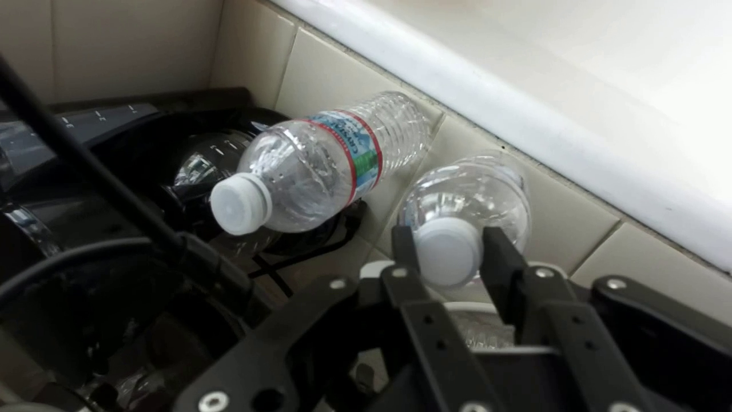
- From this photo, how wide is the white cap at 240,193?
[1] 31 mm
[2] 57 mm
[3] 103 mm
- [1] 31 mm
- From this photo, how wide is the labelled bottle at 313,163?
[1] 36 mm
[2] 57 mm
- [2] 57 mm
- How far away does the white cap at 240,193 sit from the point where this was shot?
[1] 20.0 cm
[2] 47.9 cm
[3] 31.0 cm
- [1] 20.0 cm
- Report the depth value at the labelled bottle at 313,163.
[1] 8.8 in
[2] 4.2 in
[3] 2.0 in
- [1] 8.8 in
